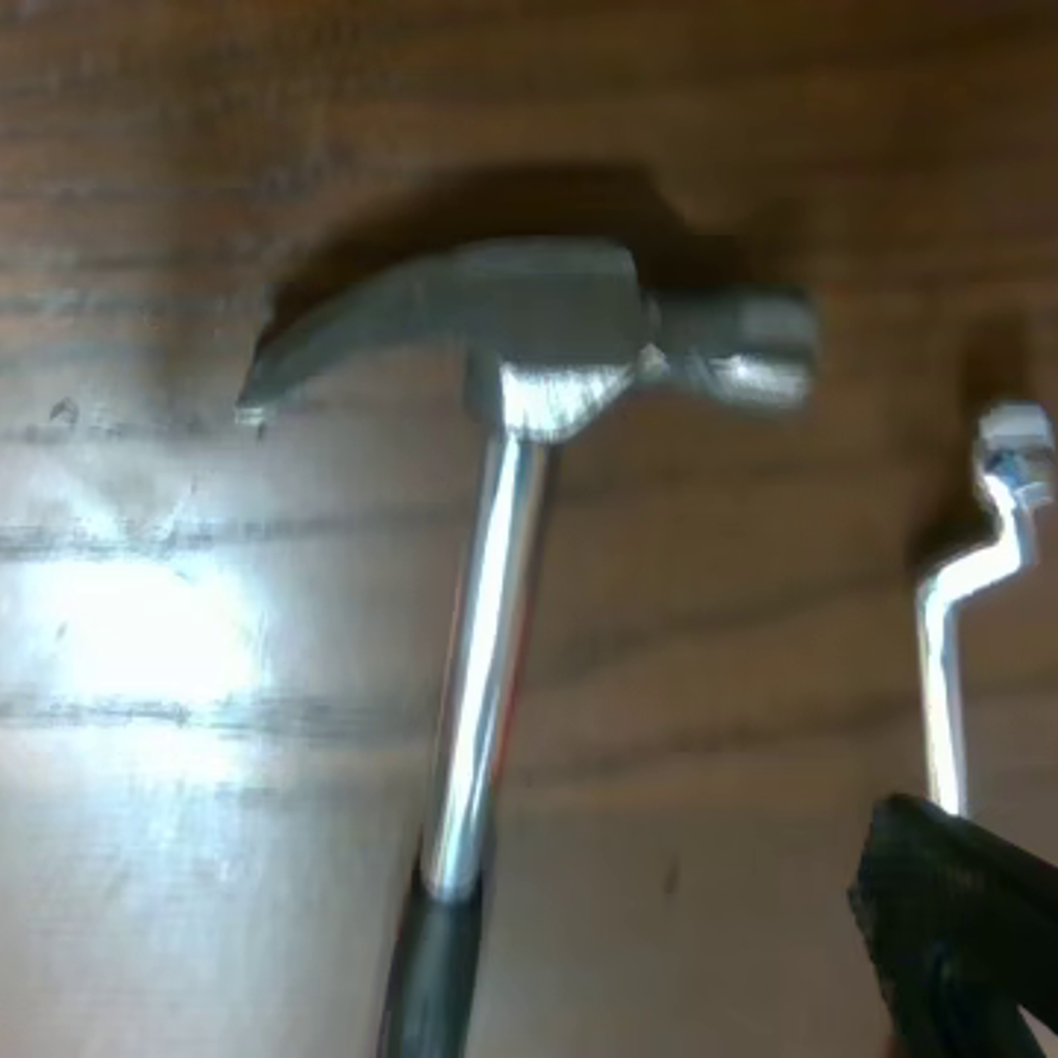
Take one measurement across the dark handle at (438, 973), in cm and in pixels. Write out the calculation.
Physical span ≈ 1.5 cm
Opposite edges: (392, 967), (474, 979)
Span in the image = √((474 - 392)² + (979 - 967)²) = 83 px
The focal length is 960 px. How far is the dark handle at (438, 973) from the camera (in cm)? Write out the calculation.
Depth = focal length · physical span / span in the image = 960 · 1.5 / 83 = 17.3 cm
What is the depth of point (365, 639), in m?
0.144
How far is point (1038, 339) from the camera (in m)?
0.124
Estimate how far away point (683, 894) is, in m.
0.170
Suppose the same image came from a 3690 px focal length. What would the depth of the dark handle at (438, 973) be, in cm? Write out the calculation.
Depth = focal length · physical span / span in the image = 3690 · 1.5 / 83 = 66.7 cm
